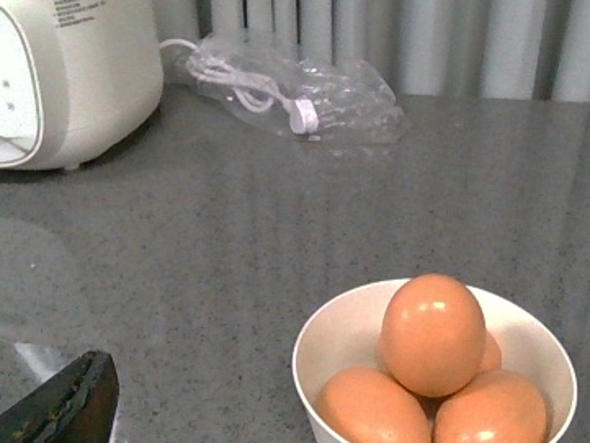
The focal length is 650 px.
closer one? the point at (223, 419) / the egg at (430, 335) egg at (430, 335)
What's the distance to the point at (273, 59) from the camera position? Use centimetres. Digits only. 66.4
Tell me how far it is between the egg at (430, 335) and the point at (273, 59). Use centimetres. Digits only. 47.0
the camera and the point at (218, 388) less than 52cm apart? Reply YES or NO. YES
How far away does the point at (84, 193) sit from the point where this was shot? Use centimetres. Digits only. 50.0
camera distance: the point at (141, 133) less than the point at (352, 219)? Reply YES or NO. NO
